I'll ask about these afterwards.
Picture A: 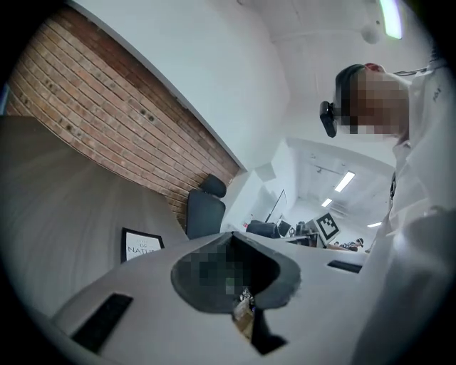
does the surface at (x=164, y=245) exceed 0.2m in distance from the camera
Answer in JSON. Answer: {"answer": true}
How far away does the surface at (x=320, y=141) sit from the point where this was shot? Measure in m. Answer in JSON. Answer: {"answer_m": 1.04}
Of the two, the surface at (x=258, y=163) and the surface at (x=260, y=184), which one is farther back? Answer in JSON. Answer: {"answer": "surface at (x=260, y=184)"}
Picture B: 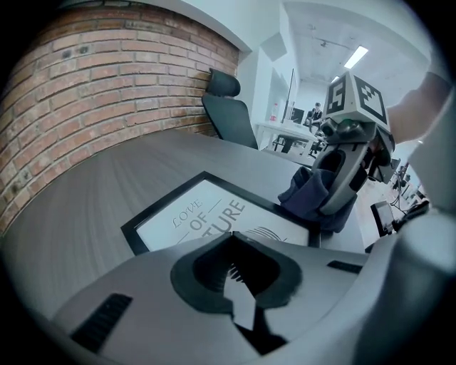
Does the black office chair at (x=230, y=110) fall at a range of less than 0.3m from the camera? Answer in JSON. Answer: {"answer": false}
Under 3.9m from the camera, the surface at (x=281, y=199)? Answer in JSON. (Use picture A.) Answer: {"answer": true}
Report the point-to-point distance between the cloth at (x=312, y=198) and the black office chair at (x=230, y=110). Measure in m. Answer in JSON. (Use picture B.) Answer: {"answer_m": 0.77}
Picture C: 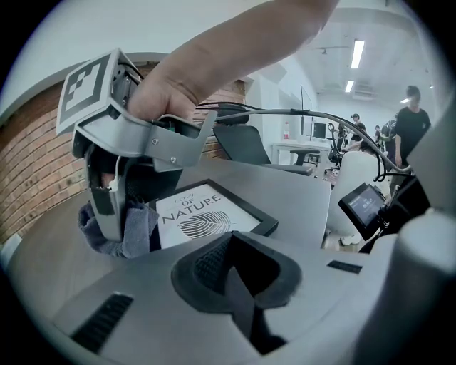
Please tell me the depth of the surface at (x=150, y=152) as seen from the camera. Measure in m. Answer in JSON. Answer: {"answer_m": 0.09}
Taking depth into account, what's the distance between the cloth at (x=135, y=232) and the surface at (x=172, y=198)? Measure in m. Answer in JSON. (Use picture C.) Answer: {"answer_m": 0.11}
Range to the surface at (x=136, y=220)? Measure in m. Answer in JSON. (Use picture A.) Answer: {"answer_m": 0.36}
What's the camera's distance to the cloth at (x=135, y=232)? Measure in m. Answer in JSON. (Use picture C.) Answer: {"answer_m": 0.11}
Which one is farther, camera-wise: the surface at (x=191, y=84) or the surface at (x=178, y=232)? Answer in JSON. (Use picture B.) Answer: {"answer": "surface at (x=191, y=84)"}
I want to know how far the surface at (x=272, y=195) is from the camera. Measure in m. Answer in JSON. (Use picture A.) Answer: {"answer_m": 2.20}
